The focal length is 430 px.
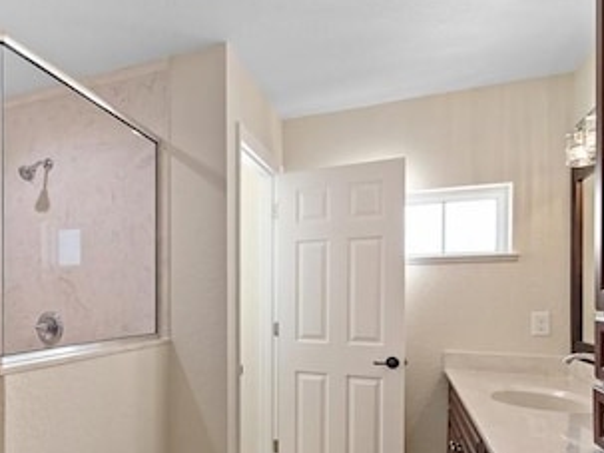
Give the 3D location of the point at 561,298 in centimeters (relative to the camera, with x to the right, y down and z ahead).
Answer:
(129, 43, 270)

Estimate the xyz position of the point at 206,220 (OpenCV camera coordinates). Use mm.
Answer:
(-478, -17, 2054)

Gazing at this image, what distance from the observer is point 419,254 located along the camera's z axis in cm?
288

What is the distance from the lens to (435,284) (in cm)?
282

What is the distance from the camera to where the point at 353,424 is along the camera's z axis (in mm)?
2533

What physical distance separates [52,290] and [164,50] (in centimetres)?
130

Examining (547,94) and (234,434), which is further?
(547,94)

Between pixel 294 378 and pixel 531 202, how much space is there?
1.61 metres

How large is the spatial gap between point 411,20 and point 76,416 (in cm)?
213

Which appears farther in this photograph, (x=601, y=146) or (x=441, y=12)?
(x=441, y=12)

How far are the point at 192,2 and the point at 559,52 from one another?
5.92 feet

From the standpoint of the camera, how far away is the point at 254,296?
9.93 feet

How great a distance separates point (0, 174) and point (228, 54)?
1231mm

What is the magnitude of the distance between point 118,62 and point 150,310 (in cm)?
127

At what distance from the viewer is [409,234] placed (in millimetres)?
3005

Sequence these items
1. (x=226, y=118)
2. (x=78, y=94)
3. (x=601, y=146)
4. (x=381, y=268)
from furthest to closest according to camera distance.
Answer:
(x=381, y=268)
(x=226, y=118)
(x=78, y=94)
(x=601, y=146)

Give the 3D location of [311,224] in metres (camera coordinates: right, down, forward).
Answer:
(0.01, 0.02, 2.78)

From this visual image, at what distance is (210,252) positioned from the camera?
203 cm

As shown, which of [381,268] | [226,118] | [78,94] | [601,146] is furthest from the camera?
[381,268]

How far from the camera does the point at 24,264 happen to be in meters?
1.76

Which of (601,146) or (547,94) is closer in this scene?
(601,146)

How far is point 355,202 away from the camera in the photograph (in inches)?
108

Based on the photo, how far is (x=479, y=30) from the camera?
2.37 meters
